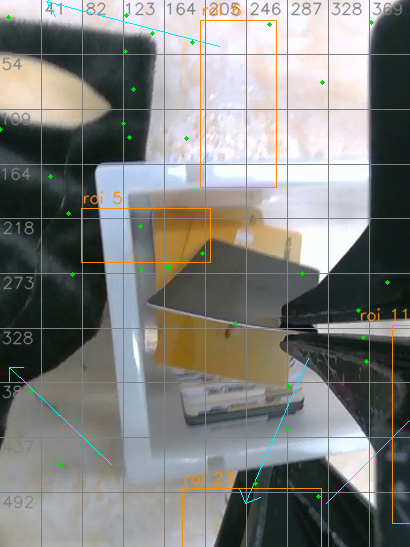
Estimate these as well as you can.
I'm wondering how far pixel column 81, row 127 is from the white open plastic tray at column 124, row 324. The distance of the white open plastic tray at column 124, row 324 from pixel column 81, row 127 is about 4.3 in.
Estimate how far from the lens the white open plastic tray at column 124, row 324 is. The white open plastic tray at column 124, row 324 appears at a camera distance of 6.7 in.
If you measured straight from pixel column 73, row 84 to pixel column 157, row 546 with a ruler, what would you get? As the crow flies, pixel column 73, row 84 to pixel column 157, row 546 is 9.9 in.
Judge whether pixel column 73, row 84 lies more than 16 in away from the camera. No
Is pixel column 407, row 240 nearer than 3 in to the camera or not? Yes
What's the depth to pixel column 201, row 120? The distance from the camera to pixel column 201, row 120 comes out to 9.7 in.
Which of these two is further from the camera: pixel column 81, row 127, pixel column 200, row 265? Looking at pixel column 81, row 127 and pixel column 200, row 265, the one further back is pixel column 81, row 127.
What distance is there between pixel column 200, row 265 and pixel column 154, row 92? Pixel column 200, row 265 and pixel column 154, row 92 sit about 4.4 in from each other.
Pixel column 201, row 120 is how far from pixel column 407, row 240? Between pixel column 407, row 240 and pixel column 201, row 120, the distance is 9.0 in.
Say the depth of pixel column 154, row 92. From the viewpoint of this photo, pixel column 154, row 92 is 9.6 in away.
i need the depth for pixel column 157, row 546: The estimated depth of pixel column 157, row 546 from the camera is 10.0 in.
